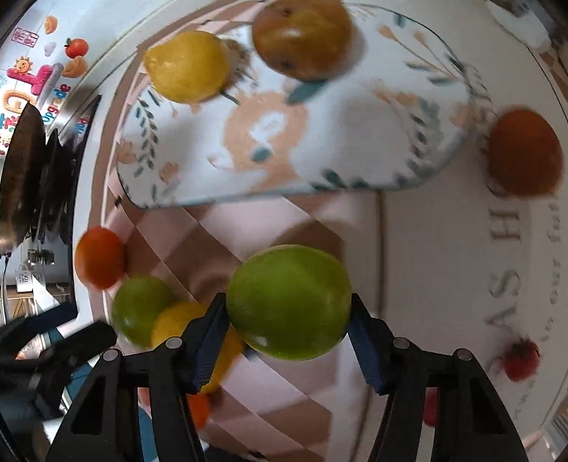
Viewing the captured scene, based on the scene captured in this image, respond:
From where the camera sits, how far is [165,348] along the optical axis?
0.068 metres

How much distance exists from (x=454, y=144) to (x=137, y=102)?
26.2 cm

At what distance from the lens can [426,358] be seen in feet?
0.198

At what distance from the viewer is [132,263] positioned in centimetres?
18.9

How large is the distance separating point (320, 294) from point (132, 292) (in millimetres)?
129

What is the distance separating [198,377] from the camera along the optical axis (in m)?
0.063

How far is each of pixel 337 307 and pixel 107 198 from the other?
0.275 m

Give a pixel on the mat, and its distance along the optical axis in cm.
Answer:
[438,254], 11.1 cm

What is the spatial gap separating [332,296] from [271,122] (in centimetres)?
11.5

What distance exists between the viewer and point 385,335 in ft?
0.248

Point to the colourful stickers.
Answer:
(31,85)

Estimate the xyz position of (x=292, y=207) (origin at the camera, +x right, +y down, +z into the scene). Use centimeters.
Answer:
(0.5, -1.4, 14.1)

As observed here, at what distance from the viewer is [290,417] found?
13.0cm

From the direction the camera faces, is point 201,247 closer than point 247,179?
No

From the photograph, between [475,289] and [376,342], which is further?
[475,289]

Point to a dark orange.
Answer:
(524, 152)

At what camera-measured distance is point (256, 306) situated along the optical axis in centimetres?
8.8

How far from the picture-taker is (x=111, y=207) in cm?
21.1

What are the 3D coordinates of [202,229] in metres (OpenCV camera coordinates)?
(-0.059, -0.001, 0.161)

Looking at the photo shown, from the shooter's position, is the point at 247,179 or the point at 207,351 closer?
the point at 207,351
